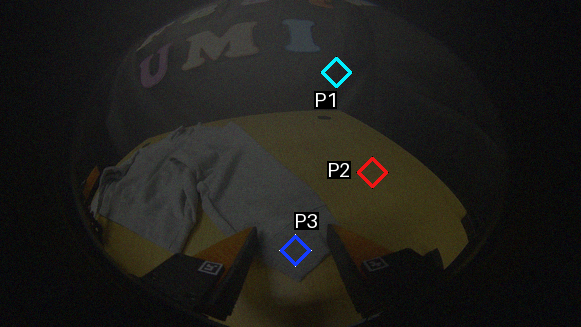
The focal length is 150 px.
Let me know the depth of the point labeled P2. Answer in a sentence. The camera's distance to the point labeled P2 comes out to 24.4 centimeters.
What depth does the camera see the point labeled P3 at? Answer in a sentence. Relative to the camera, the point labeled P3 sits at a depth of 13.1 centimeters.
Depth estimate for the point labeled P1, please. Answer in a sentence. Seen from the camera, the point labeled P1 lies at a depth of 53.4 centimeters.
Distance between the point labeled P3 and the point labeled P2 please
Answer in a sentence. The segment joining the point labeled P3 and the point labeled P2 has a length of 20.5 centimeters.
